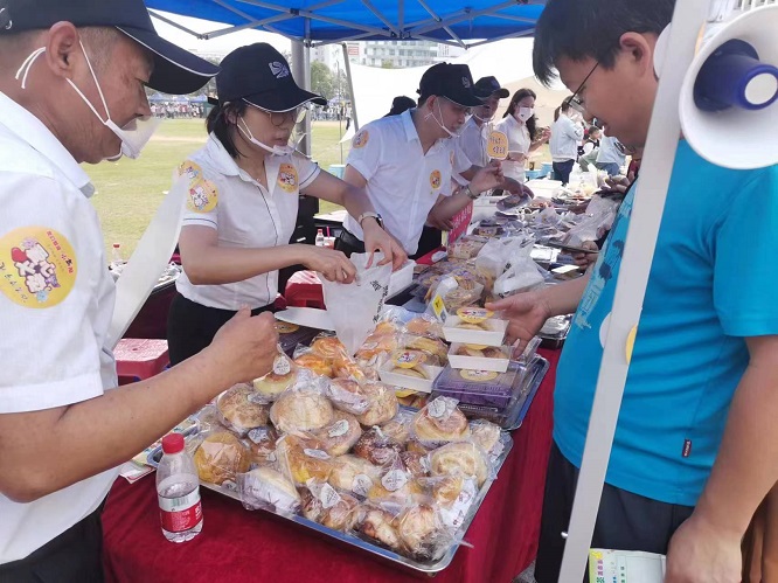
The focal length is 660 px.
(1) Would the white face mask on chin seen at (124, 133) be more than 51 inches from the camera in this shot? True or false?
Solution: false
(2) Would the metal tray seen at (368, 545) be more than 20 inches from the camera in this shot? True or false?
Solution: true
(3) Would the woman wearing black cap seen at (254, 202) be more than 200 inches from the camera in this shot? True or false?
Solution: false
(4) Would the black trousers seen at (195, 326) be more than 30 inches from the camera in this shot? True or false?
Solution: true
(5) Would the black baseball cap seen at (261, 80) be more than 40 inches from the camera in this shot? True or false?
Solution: true
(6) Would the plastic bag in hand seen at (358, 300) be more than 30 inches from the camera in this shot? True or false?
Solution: true
